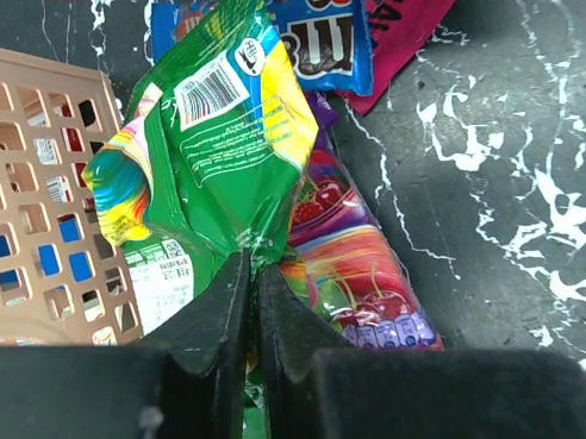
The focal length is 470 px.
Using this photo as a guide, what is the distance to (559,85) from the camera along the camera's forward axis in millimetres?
217

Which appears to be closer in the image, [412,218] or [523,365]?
[523,365]

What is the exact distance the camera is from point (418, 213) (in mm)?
243

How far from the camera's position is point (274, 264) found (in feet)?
0.433

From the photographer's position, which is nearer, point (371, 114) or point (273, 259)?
point (273, 259)

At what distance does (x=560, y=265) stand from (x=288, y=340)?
193 millimetres

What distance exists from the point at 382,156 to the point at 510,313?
99 millimetres

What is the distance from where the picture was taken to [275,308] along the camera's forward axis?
0.097m

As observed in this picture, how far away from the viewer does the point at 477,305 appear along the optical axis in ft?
0.787

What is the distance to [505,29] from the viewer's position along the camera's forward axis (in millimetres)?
221

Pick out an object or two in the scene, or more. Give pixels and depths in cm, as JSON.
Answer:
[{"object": "purple cherry packet", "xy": [357, 263], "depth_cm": 19.7}, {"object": "green snack packet", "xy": [226, 145], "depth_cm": 15.5}, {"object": "blue packet", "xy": [322, 25], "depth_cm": 21.7}]

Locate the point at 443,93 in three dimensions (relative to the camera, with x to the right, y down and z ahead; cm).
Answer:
(7.4, -6.2, 23.2)

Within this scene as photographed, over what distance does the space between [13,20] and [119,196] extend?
22.5 cm

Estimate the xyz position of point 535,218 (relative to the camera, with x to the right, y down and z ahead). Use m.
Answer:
(0.114, -0.001, 0.227)

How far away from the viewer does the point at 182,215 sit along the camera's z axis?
6.23 inches

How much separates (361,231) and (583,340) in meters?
0.120

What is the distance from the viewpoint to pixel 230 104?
0.513ft

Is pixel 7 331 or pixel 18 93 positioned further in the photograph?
pixel 18 93
